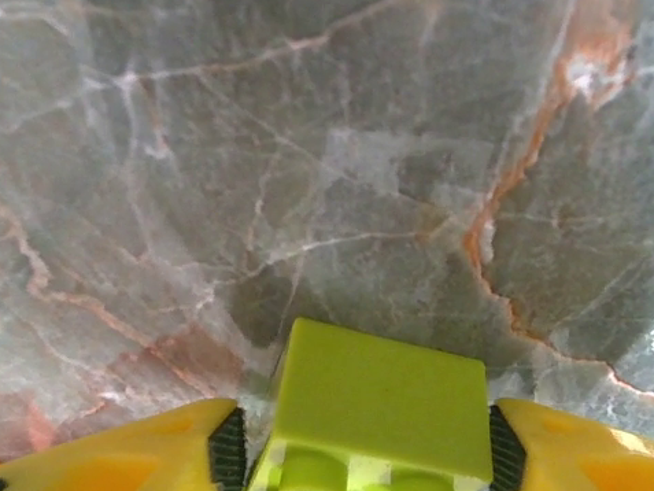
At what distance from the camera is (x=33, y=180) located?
2.72 inches

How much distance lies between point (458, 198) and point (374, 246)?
0.013m

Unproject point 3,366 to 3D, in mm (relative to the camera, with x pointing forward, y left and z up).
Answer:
(109, 63, -23)

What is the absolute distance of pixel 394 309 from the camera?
0.259ft

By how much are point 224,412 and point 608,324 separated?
0.059 metres

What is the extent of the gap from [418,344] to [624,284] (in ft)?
0.102

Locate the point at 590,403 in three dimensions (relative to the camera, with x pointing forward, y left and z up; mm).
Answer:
(92, -46, -28)

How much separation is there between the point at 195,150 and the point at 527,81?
0.120 ft

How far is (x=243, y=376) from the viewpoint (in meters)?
0.100

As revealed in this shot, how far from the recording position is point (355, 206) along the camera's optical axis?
6.5 centimetres

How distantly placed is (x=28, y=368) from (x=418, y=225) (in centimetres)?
8.5

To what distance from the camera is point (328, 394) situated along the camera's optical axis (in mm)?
76

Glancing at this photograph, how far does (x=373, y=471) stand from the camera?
7.7cm

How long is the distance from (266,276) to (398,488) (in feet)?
0.117

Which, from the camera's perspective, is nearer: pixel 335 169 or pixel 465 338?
pixel 335 169

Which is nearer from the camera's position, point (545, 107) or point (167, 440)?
point (545, 107)

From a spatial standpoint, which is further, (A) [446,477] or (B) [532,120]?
(A) [446,477]

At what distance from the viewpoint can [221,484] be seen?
0.079 m

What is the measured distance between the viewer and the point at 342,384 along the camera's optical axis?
7.7cm

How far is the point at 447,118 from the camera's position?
2.12 inches

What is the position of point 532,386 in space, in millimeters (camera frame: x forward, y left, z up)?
(90, -35, -24)
